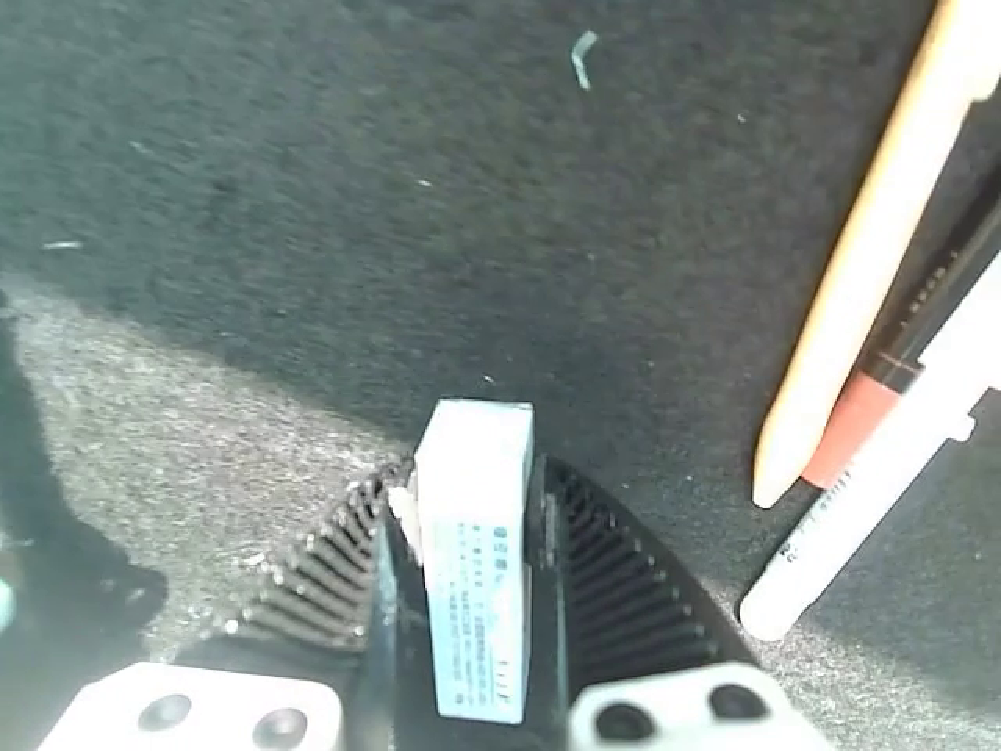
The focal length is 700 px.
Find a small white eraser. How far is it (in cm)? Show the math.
Location: (476, 595)
Edges: (417, 560), (524, 562)
Size in the image = √((524 - 417)² + (562 - 560)²) = 107 px
Real size ≈ 1.8 cm
Distance from the camera = focal length · real size / size in the image = 700 · 1.8 / 107 = 11.8 cm
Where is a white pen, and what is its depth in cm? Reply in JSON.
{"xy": [887, 499], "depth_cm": 15.5}
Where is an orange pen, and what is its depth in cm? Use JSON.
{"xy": [868, 266], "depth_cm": 13.2}
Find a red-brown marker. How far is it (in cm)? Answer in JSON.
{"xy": [857, 435], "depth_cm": 14.9}
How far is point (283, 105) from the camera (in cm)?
12.8
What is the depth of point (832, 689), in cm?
18.0
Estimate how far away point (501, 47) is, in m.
0.124
